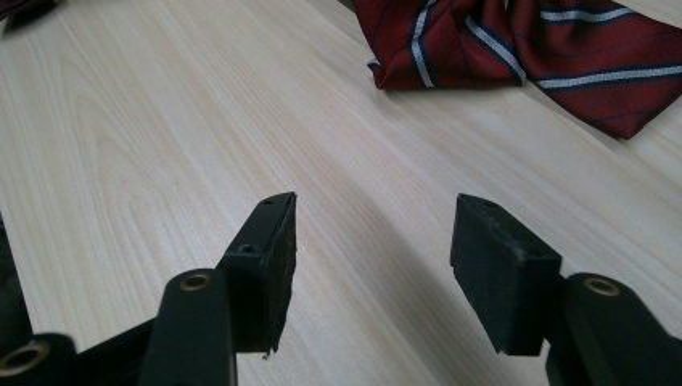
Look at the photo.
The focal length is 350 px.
Out of the surface at column 113, row 271 and the surface at column 298, row 37, closest to the camera is the surface at column 113, row 271.
The distance separating the surface at column 253, row 63 and the surface at column 607, row 187 is roughly 0.183 meters.
Between the surface at column 607, row 187 and the surface at column 190, row 111, the one more in the foreground is the surface at column 607, row 187.
The 3D distance between the surface at column 190, row 111 and the surface at column 539, row 359 comes to 0.196 meters.
In this image, the surface at column 74, row 135 is behind the surface at column 539, row 359 by roughly 0.106 meters.
The depth at the surface at column 253, row 63 is 0.200 meters.
Between the surface at column 298, row 37 and the surface at column 113, row 271, the distance is 0.157 meters.
